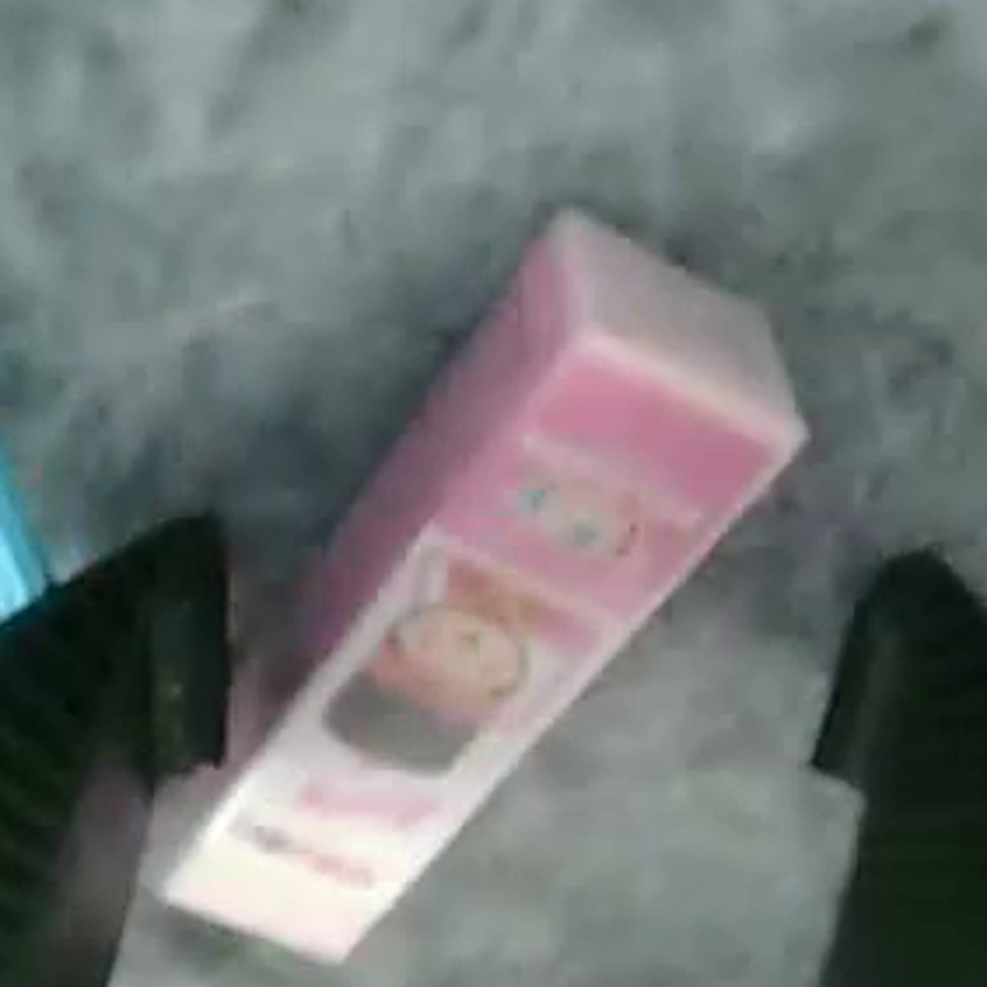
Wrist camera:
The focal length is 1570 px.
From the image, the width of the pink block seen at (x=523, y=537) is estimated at 2 cm.
